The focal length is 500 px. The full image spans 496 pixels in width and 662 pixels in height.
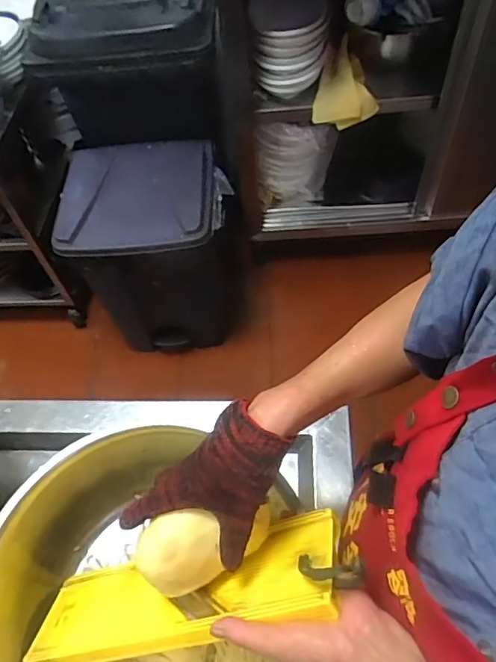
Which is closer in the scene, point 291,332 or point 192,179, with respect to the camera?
point 192,179

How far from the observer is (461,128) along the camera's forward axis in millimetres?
1225

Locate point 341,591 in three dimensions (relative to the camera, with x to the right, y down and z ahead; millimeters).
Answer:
(78, 216, 418)

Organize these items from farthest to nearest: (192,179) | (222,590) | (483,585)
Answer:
(192,179)
(222,590)
(483,585)

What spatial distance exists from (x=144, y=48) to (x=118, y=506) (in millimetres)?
967

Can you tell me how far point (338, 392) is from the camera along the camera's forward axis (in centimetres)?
43.1

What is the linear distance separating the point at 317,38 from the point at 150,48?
395mm

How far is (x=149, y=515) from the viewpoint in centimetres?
43.9

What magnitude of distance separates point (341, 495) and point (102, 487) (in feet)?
0.962

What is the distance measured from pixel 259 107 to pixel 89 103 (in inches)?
17.37

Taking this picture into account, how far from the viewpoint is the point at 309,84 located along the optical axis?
4.211 feet

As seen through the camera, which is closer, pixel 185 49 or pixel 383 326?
pixel 383 326

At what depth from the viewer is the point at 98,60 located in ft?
3.758

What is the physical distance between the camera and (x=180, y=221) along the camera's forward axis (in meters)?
1.323

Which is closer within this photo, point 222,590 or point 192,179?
point 222,590

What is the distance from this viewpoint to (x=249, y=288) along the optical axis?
1693 mm

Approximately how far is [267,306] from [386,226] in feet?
1.537

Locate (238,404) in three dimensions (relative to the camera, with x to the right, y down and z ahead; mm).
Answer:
(-8, 66, 449)

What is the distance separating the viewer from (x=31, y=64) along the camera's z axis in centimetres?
118.1

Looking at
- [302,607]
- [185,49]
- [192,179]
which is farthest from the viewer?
[192,179]

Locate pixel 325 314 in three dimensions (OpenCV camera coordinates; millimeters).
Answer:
(264, -55, 1719)

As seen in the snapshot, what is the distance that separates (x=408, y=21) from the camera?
1.190 metres

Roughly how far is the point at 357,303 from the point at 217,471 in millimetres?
1376
